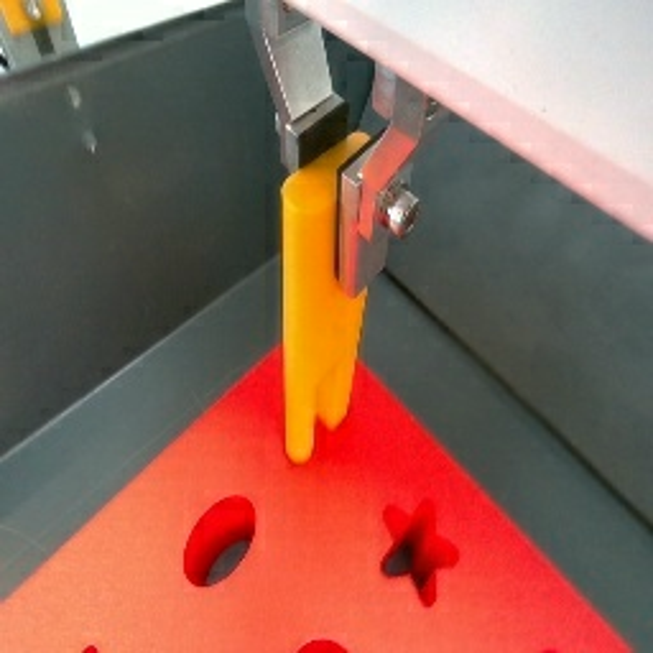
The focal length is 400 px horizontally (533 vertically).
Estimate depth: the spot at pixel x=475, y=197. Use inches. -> 12.2 in.
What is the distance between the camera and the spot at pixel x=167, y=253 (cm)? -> 28.7 cm.
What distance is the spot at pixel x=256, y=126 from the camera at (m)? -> 0.301 m.
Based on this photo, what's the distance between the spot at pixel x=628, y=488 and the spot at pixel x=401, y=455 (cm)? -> 16.1 cm.
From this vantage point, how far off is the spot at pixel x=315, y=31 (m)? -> 0.119 m.
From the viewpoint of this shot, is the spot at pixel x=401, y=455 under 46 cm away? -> Yes.
